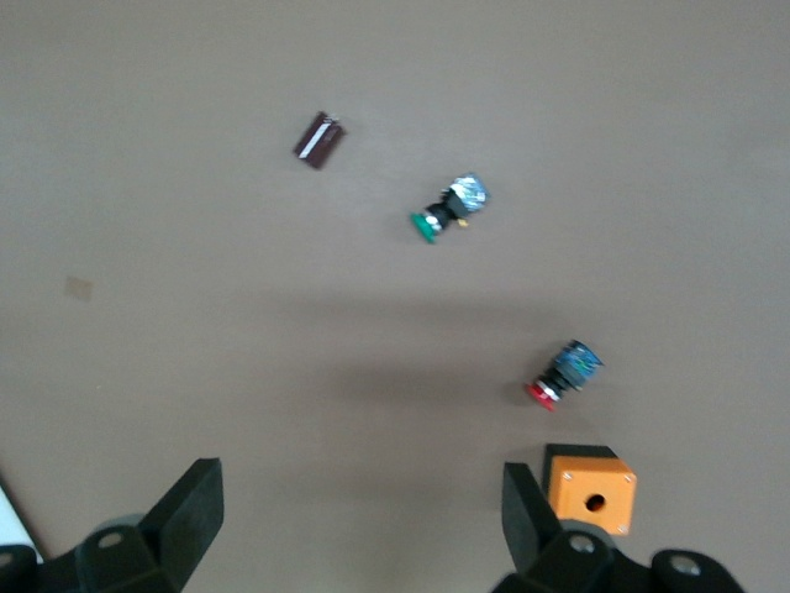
### If the gripper had to move its fingertip point to the tiny blue-grey metal component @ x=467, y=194, what x, y, z displacement in millimetres along the camera axes (x right, y down, z forward) would that be?
[81, -165, 319]

